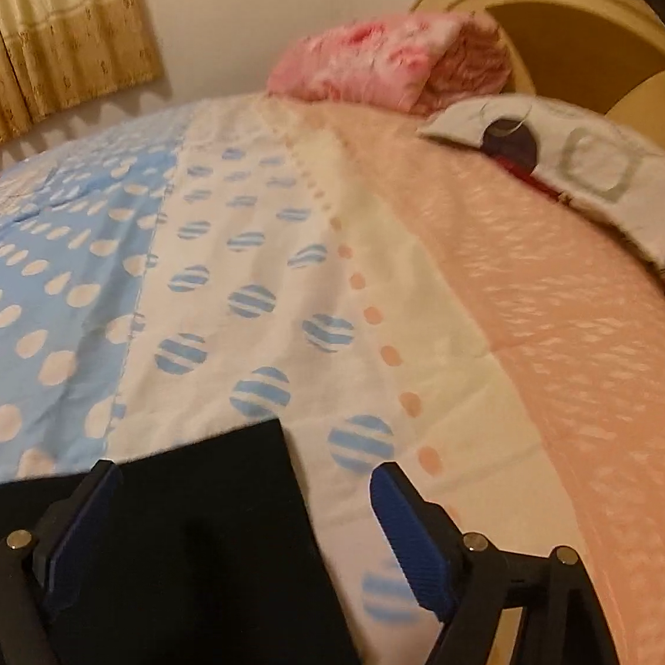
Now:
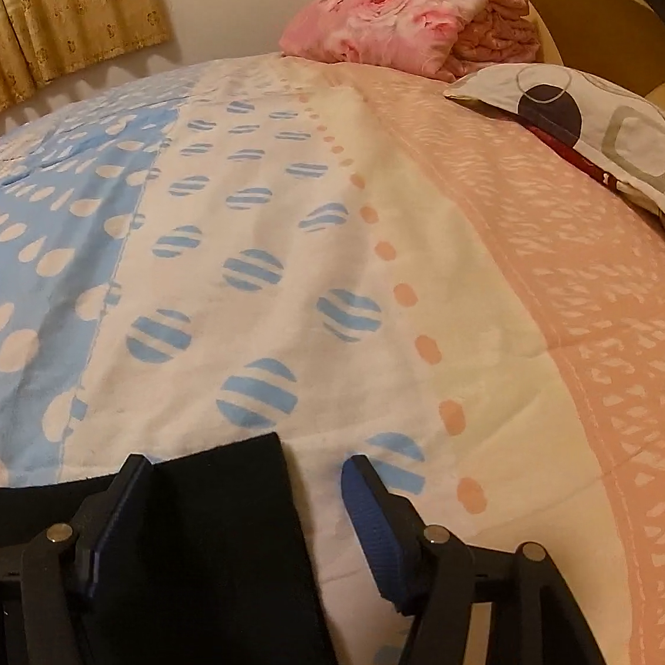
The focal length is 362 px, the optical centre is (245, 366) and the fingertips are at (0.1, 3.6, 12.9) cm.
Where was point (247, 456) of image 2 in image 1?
[255, 435]
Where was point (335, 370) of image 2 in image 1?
[319, 374]
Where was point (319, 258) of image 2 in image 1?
[305, 290]
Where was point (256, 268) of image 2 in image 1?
[255, 300]
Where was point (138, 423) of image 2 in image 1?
[168, 418]
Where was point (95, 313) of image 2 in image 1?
[123, 337]
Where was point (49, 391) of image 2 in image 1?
[89, 399]
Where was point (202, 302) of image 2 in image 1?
[213, 327]
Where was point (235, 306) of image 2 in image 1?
[239, 329]
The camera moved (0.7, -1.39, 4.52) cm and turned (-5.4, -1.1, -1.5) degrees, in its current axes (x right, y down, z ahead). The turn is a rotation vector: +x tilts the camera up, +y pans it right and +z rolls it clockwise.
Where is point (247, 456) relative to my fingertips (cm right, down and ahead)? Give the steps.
Match in image 1: (255, 435)
Lens distortion: small
Corrected for the turn = (255, 435) rotated by (5.4, 1.1, 1.5) degrees = (260, 401)
Disparity in y = 401 − 456 = -55 px
Pixels from centre = 401 − 366 = 35 px
Depth = (focal length × move down − pixels from centre × move ahead) ÷ disparity = (362 × (-1.39) − 35 × 4.52) ÷ (-55) = (-503.18 − 158.2) ÷ (-55) = -661.38 ÷ (-55) = 12.0 cm
Right of the camera = (x − centre x) × depth ÷ focal length = (247 − 245) × 12.0 ÷ 362 = 0.1 cm
Down from the camera = (y − centre y) × depth ÷ focal length = (456 − 366) × 12.0 ÷ 362 = 3.0 cm
From the fingertips = (right, down, depth) − fingertips = (0.1, 3.0, 12.0) − (0.1, 3.6, 12.9) = (0.0, -0.6, -0.9) cm
Is that point where the fingertips would close? yes
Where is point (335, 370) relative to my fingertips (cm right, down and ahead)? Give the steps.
Match in image 1: (319, 374)
Lens distortion: small
Corrected for the turn = (319, 374) rotated by (5.4, 1.1, 1.5) degrees = (327, 342)
Disparity in y = 342 − 370 = -28 px
Pixels from centre = 342 − 366 = -24 px
Depth = (focal length × move down − pixels from centre × move ahead) ÷ disparity = (362 × (-1.39) − (-24) × 4.52) ÷ (-28) = (-503.18 − (-108.48)) ÷ (-28) = -394.7 ÷ (-28) = 14.1 cm
Right of the camera = (x − centre x) × depth ÷ focal length = (335 − 245) × 14.1 ÷ 362 = 3.5 cm
Down from the camera = (y − centre y) × depth ÷ focal length = (370 − 366) × 14.1 ÷ 362 = 0.2 cm
From the fingertips = (right, down, depth) − fingertips = (3.5, 0.2, 14.1) − (0.1, 3.6, 12.9) = (3.4, -3.4, 1.2) cm
Is that point where the fingertips would close? no
